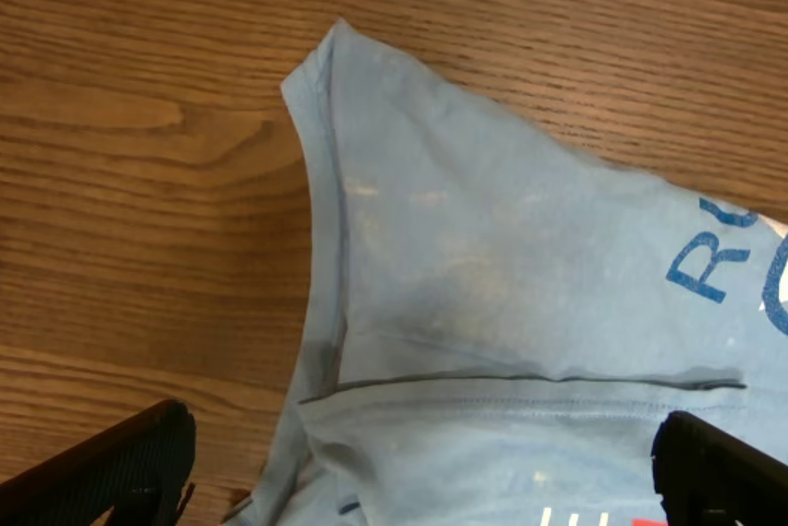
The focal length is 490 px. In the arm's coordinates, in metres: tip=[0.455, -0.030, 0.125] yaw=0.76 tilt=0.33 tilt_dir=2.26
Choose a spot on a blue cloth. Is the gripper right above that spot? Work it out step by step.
Blue cloth: pixel (548, 293)
Spot straight below the gripper: (420, 294)
Gap right in the image ≈ 0.057 m
Gap up in the image ≈ 0.003 m
Image right, in the arm's axes = (cos(yaw), sin(yaw)) = (cos(0.76), sin(0.76)) = (0.725, 0.689)
Image up, in the arm's axes = (-sin(yaw), cos(yaw)) = (-0.689, 0.725)
Move = gap right · image right + gap up · image up = 0.057 · (0.725, 0.689) + 0.003 · (-0.689, 0.725) = (0.039, 0.041) m
New position = tip + move = (0.455, -0.030) + (0.039, 0.041) = (0.494, 0.011) m
Distance to move = √(0.039² + 0.041²) = 0.057 m
Lined up (within 0.02 m)? 0.057 ≥ 0.02, so no
